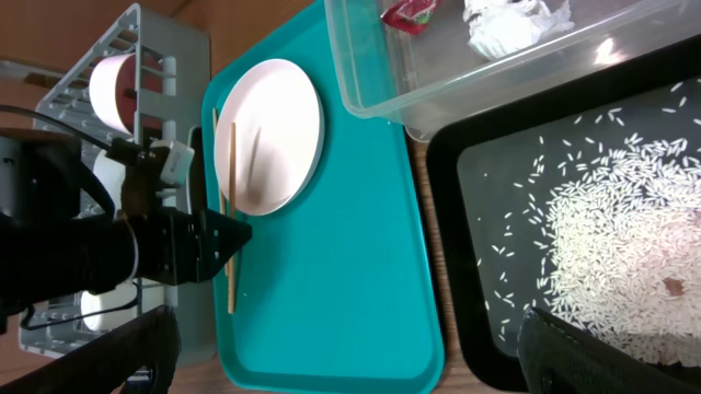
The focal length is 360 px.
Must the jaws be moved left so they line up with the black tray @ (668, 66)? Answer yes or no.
no
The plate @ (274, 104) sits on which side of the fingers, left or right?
The plate @ (274, 104) lies to the gripper's left.
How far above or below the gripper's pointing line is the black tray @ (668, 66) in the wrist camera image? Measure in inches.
The end-effector-frame vertical offset from the gripper line to the black tray @ (668, 66) comes out to 2 inches up.
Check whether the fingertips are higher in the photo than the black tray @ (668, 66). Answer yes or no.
No.
